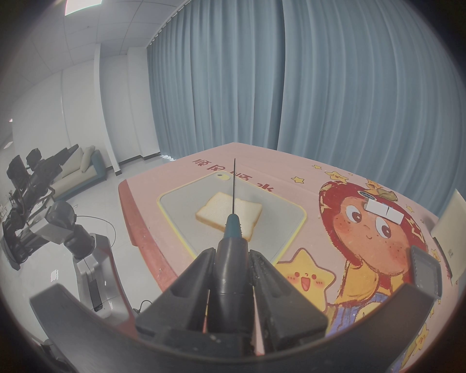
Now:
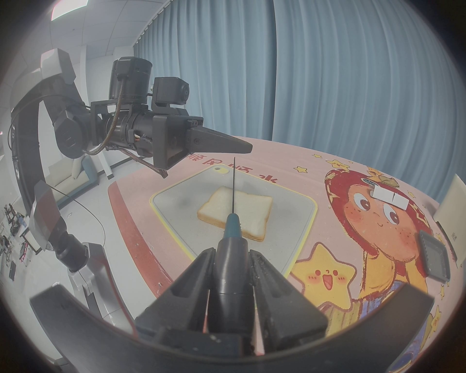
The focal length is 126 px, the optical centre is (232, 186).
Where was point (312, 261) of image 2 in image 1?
[293, 264]
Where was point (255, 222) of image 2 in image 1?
[245, 225]
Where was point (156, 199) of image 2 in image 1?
[163, 198]
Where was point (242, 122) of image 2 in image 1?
[249, 128]
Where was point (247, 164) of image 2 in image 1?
[247, 172]
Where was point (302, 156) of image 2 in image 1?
[302, 166]
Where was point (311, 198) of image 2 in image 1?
[303, 207]
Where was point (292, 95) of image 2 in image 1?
[299, 104]
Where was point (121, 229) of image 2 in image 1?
[130, 222]
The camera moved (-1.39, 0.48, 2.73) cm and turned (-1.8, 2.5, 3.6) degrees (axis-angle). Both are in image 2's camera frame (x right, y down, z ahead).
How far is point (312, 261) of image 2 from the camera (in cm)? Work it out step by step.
In image 1: (293, 264)
Lens distortion: too large to triangulate
Depth ≈ 11.8 cm
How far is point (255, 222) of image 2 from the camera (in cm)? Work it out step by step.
In image 1: (245, 225)
Lens distortion: small
Without the rotation = (245, 225) rotated by (1.8, -2.5, -3.6) degrees = (242, 220)
Shift in x = 242 - 255 = -13 px
Pixels from centre = 242 - 232 = 10 px
Depth = (focal length · move right - pixels from centre · move ahead) / shift = (126 · (-1.39) - 10 · 2.73) / (-13) = (-175.14 - 27.3) / (-13) = -202.44 / (-13) = 15.6 cm
